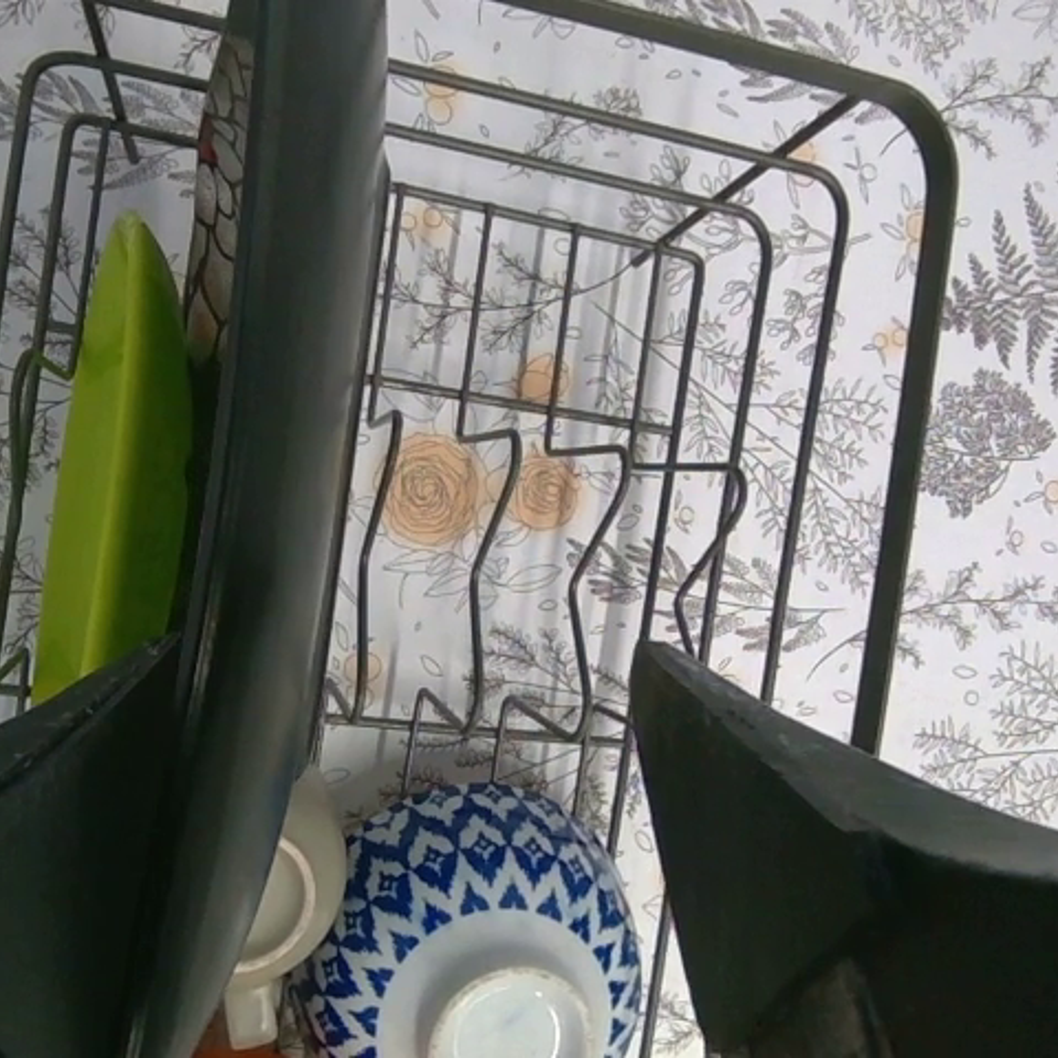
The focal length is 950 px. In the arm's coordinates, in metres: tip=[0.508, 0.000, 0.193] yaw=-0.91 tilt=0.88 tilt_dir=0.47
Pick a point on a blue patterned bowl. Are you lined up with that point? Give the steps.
Blue patterned bowl: at (474, 959)
Where the gripper would land if lowered vertically: (297, 588)
Error right in the image ≈ 0.042 m
Error up in the image ≈ -0.100 m
Image right, in the arm's axes = (cos(yaw), sin(yaw)) = (cos(-0.91), sin(-0.91)) = (0.614, -0.790)
Image up, in the arm's axes = (-sin(yaw), cos(yaw)) = (0.790, 0.614)
Move = error right · image right + error up · image up = 0.042 · (0.614, -0.790) + (-0.100) · (0.790, 0.614) = (-0.053, -0.095) m
Goal = tip + move = (0.508, 0.000) + (-0.053, -0.095) = (0.455, -0.095) m
Distance to move = √((-0.053)² + (-0.095)²) = 0.109 m
Lined up (within 0.02 m)? 0.109 ≥ 0.02, so no
